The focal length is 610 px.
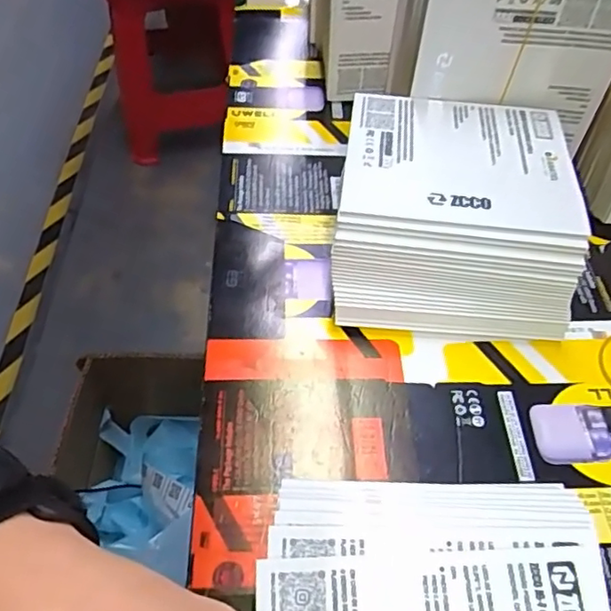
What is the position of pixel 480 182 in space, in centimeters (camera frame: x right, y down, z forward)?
(8.9, -6.3, 31.0)

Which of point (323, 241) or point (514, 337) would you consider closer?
point (514, 337)

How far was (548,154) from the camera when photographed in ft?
1.078

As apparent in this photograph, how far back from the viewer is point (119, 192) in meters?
1.646

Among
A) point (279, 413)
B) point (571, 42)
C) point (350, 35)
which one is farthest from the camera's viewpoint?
point (350, 35)

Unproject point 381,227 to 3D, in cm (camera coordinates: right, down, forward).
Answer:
(3.7, -3.8, 29.8)

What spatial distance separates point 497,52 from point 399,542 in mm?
273

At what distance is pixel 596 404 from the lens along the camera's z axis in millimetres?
301

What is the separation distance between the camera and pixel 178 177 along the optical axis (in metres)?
1.587

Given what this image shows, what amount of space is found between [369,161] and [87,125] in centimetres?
159.5

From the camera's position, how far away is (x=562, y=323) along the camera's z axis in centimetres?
31.0

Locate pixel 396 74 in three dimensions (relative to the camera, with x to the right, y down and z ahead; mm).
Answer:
(56, -143, 374)

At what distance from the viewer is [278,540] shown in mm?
224

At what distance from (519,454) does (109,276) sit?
1230mm

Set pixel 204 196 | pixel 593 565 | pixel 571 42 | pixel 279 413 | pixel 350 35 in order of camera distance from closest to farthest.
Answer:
pixel 593 565 < pixel 279 413 < pixel 571 42 < pixel 350 35 < pixel 204 196

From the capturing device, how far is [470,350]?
1.047ft

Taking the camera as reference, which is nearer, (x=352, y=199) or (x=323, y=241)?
(x=352, y=199)

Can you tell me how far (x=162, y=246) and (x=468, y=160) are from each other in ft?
4.054

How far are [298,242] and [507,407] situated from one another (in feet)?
0.493

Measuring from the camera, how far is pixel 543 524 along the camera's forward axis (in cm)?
22.6

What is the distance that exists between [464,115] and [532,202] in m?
0.084

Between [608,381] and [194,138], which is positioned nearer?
[608,381]

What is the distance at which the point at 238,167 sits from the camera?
1.315 ft
